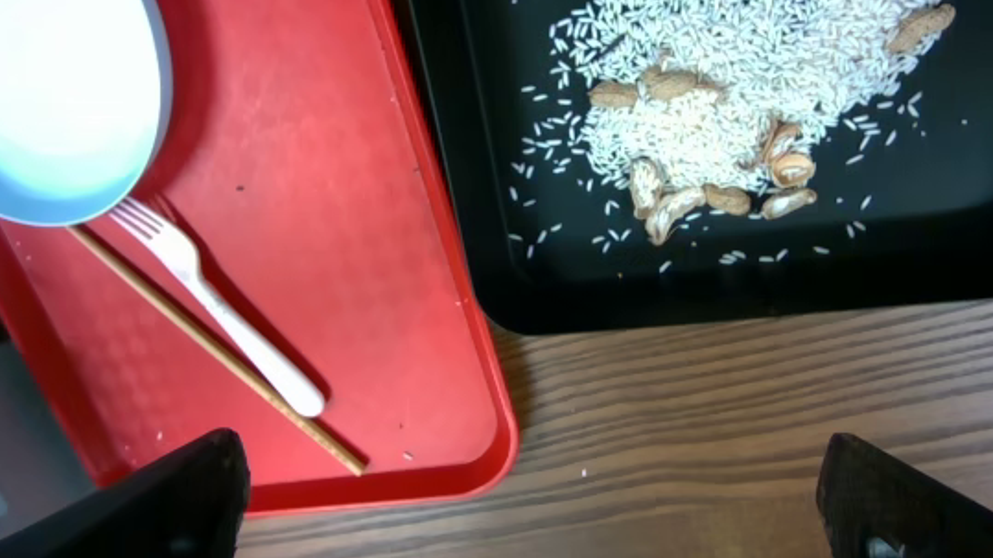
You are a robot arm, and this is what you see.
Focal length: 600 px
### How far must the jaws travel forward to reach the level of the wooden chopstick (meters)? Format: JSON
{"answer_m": 0.228}

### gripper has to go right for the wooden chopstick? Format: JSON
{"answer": false}

